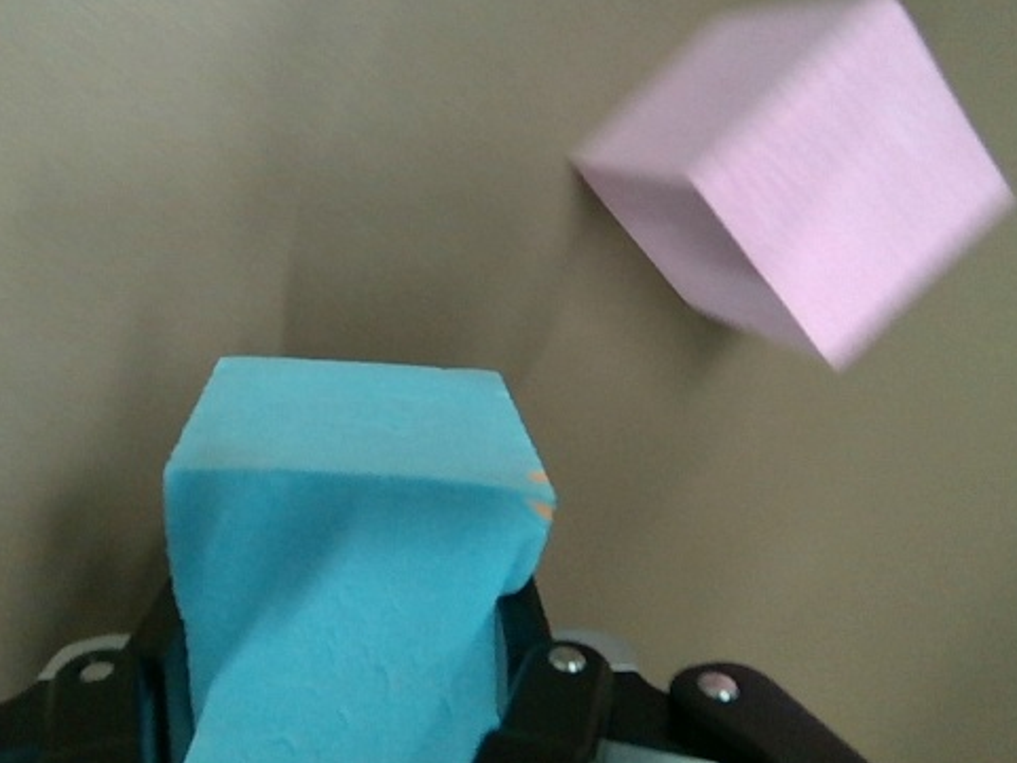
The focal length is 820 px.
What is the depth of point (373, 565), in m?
0.127
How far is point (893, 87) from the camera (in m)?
0.173
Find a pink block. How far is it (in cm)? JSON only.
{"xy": [800, 170], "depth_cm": 17.3}
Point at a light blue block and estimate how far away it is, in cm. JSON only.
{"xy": [352, 561], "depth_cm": 12.6}
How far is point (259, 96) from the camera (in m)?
0.206
